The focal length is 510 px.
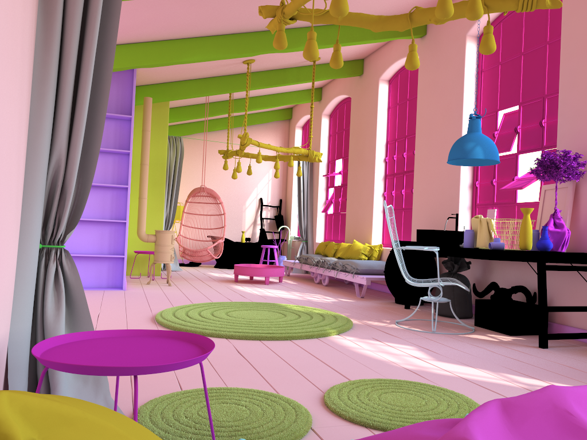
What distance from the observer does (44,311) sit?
89.3 inches

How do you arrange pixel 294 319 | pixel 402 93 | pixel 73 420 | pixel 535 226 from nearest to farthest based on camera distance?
pixel 73 420 < pixel 294 319 < pixel 535 226 < pixel 402 93

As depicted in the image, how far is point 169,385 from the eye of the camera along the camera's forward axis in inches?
110

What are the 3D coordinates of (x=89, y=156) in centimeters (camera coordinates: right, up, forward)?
(-99, 34, 248)

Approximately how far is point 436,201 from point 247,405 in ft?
16.9

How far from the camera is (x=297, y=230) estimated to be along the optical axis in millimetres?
12866

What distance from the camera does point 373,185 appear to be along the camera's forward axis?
871 cm

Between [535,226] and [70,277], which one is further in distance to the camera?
[535,226]

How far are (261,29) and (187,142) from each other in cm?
633

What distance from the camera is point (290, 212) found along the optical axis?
12840 millimetres

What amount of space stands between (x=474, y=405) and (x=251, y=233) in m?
10.6

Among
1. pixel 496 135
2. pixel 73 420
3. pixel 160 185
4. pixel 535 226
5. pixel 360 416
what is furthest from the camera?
pixel 160 185

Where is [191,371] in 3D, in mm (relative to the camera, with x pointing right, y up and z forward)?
(-619, -887, 3093)

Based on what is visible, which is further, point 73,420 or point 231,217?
point 231,217

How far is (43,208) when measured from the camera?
2.30m

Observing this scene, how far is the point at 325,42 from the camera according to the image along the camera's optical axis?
6870 mm

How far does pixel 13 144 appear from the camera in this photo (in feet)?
6.47

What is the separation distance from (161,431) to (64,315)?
69 centimetres

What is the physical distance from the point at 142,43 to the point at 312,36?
3.71 meters

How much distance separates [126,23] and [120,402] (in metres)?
4.32

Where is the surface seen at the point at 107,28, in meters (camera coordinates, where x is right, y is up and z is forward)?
(-0.92, 0.97, 2.51)

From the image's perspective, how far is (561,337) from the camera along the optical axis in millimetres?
4331
